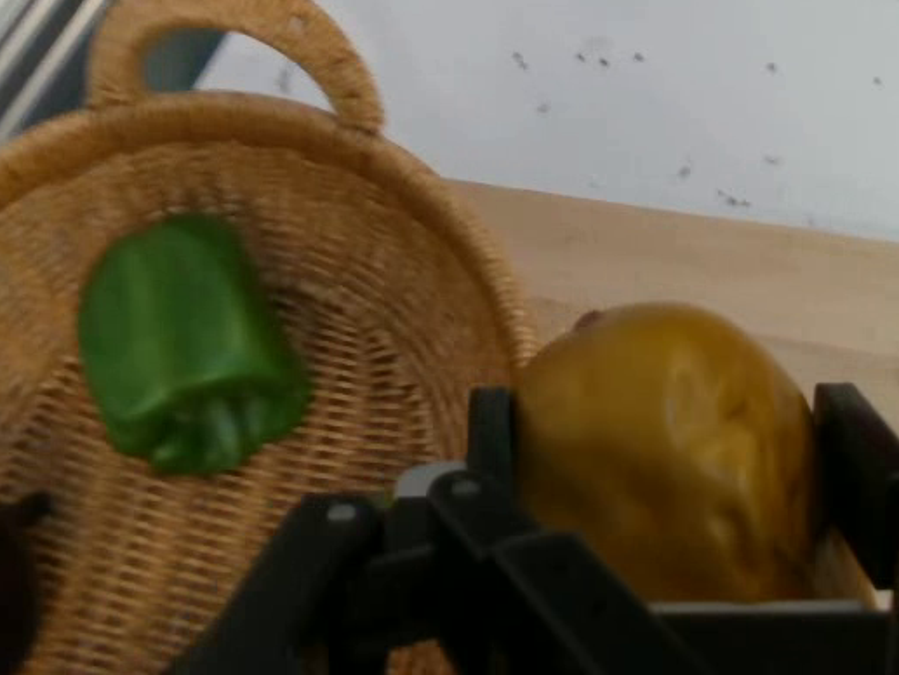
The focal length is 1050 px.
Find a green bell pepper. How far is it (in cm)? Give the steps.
Position in the image: (186, 343)
Endpoints: (126, 235), (238, 467)
Apparent size = sqrt((238 - 126)**2 + (467 - 235)**2) = 258 px
Physical size ~ 9.1 cm
Depth = focal length * physical size / apparent size = 1050 * 9.1 / 258 = 37.0 cm
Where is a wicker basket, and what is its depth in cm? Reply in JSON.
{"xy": [383, 214], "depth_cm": 38.6}
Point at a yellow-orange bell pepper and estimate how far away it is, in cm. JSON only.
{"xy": [668, 449], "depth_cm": 15.6}
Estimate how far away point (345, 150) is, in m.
0.366
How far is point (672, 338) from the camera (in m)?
0.170
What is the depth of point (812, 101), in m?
0.445
